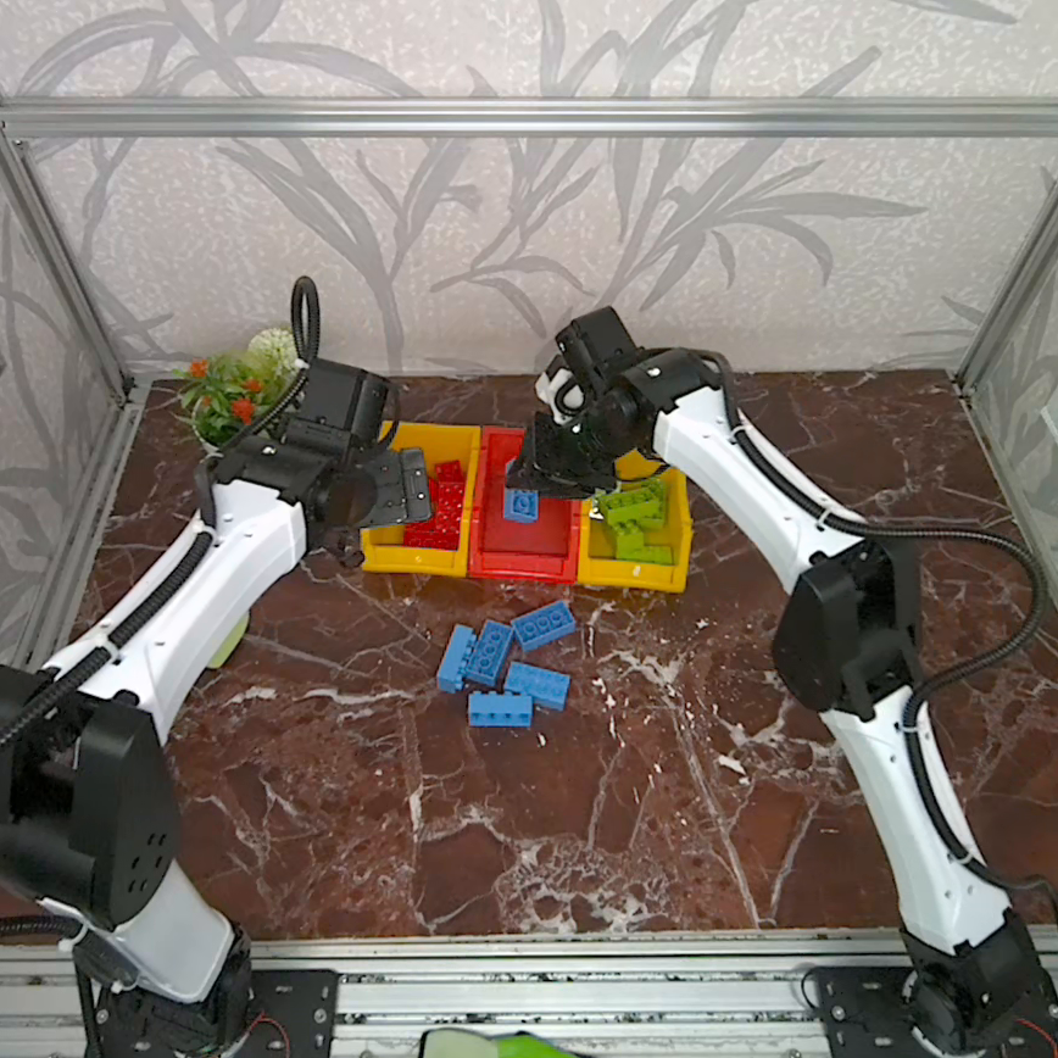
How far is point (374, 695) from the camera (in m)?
0.939
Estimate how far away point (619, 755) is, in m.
0.900
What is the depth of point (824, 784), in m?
0.881
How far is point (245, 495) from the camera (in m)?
0.588
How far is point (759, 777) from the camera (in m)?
0.886
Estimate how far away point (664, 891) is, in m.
0.818
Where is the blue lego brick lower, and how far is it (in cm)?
(500, 708), 90.6 cm
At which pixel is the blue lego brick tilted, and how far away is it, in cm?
(483, 661), 94.4 cm
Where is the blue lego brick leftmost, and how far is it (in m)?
(461, 636), 0.952 m
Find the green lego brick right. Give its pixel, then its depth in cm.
(635, 546), 102.8 cm
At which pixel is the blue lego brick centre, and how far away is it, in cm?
(549, 688), 93.2 cm
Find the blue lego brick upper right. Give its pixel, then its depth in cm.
(540, 628), 96.6 cm
